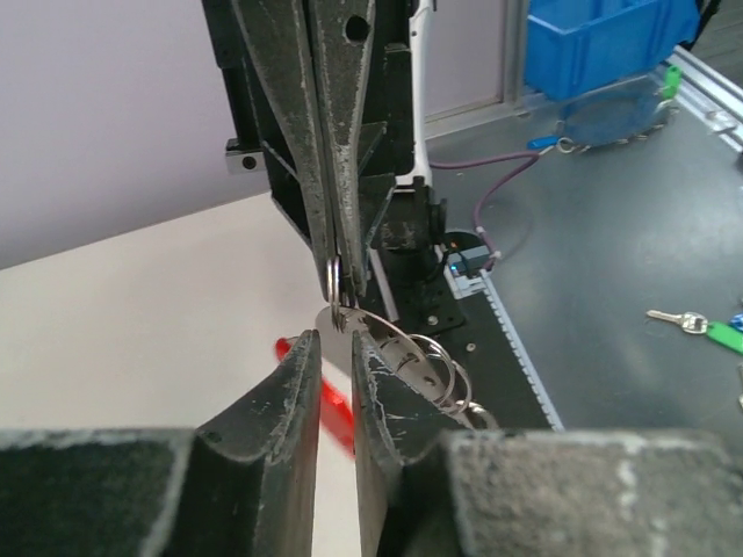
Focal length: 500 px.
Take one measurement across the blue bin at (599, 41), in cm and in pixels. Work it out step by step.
Physical size ≈ 23.0 cm
Opposite edges: (527, 49), (672, 49)
Size in pixels = 672 − 527 = 145 px
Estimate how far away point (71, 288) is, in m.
0.758
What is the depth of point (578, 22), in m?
0.845
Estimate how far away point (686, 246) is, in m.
0.576
